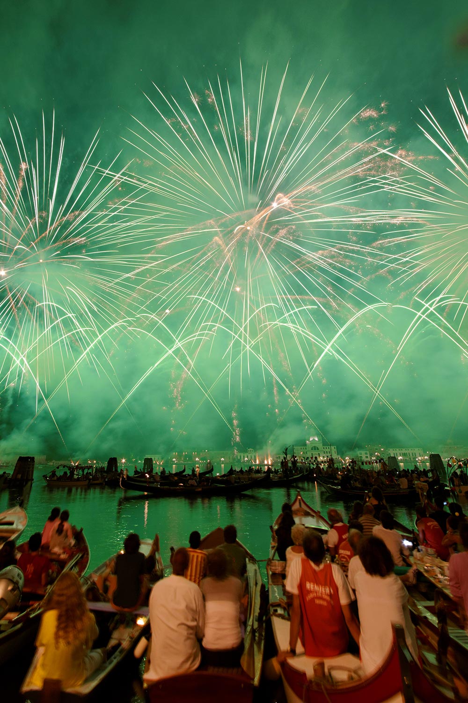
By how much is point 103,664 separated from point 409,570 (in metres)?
5.64

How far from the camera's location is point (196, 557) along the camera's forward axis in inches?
222

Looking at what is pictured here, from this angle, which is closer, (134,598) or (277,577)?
(134,598)

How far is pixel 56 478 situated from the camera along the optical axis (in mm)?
66438

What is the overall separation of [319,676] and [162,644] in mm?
1490

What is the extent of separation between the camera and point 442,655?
4445mm

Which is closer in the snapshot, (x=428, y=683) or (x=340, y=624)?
(x=428, y=683)

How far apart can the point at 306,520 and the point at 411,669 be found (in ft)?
35.1

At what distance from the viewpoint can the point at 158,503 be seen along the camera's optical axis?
122 ft

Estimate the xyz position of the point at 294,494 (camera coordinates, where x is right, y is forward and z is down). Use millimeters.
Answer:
(7525, 45031, 17751)

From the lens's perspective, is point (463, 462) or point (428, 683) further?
point (463, 462)

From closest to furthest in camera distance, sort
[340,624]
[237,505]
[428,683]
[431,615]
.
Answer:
[428,683] < [340,624] < [431,615] < [237,505]

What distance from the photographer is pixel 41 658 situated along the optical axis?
3721 mm

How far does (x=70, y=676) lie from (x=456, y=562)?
4938mm

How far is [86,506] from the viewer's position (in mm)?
33125

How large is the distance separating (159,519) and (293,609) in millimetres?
23908

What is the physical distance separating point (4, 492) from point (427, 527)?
186ft

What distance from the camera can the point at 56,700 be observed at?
3.69 m

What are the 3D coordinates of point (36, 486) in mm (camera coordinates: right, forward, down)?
(-35386, 65062, 24220)

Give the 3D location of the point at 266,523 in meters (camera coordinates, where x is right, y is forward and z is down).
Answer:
(2.05, 22.91, 10.83)

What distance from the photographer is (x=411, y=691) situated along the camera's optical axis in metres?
2.72

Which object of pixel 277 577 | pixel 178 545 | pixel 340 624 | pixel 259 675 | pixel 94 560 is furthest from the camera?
pixel 178 545

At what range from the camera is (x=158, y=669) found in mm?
3484
